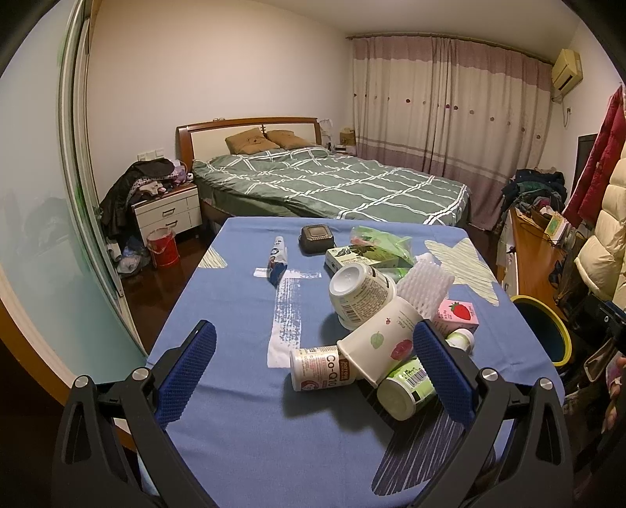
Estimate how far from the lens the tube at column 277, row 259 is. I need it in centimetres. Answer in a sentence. Measured from the camera, the tube at column 277, row 259 is 43.0 centimetres away.
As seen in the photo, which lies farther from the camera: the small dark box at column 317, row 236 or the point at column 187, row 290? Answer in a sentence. Comparing the small dark box at column 317, row 236 with the point at column 187, row 290, the object at greater depth is the small dark box at column 317, row 236.
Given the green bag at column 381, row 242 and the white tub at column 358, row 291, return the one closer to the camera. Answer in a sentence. Looking at the green bag at column 381, row 242 and the white tub at column 358, row 291, the camera sits closer to the white tub.
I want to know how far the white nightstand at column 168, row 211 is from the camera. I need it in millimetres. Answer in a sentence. The z-distance from the camera to the white nightstand at column 168, row 211 is 1695 millimetres.
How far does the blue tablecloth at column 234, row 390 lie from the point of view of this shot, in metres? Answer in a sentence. The z-distance from the camera to the blue tablecloth at column 234, row 390 is 0.234 metres.
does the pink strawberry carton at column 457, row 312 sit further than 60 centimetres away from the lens No.
